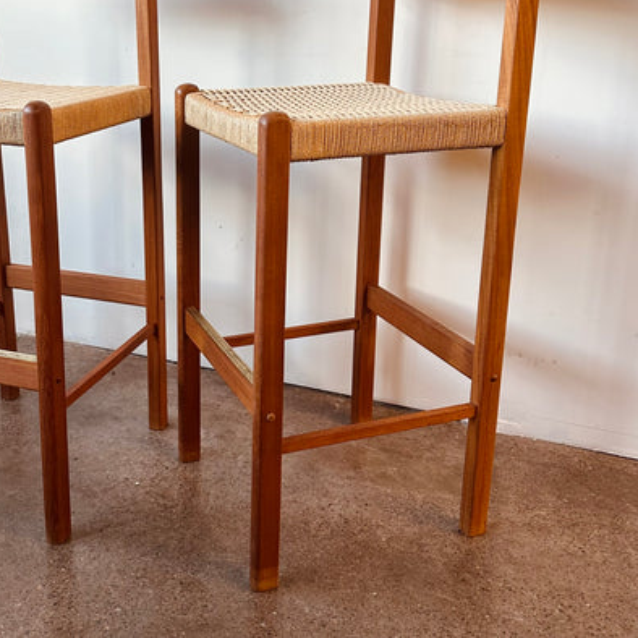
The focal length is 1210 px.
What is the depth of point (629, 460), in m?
2.253
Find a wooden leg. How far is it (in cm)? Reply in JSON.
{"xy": [269, 344], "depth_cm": 181.4}
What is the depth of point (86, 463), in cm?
222.9
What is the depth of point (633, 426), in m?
2.251
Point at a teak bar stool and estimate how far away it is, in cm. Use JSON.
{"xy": [366, 138], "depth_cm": 177.5}
